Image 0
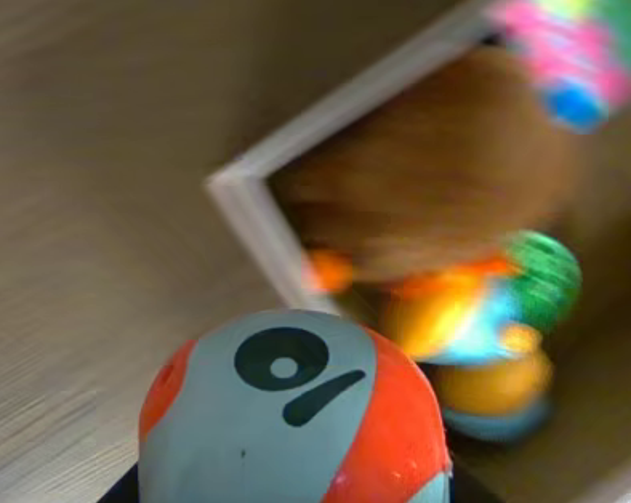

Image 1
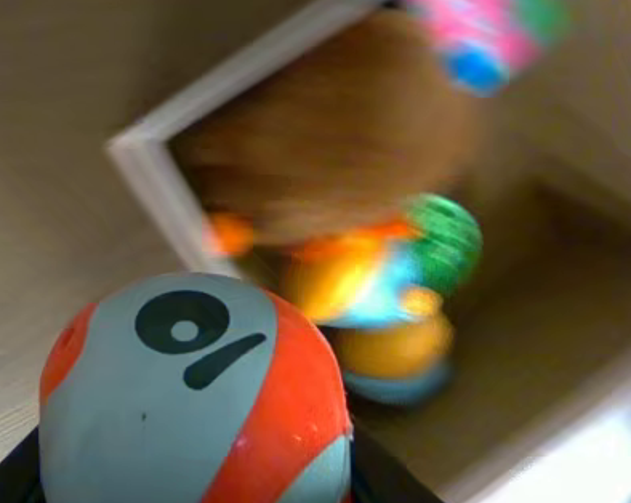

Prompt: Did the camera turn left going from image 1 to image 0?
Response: yes

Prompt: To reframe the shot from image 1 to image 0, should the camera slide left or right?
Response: left

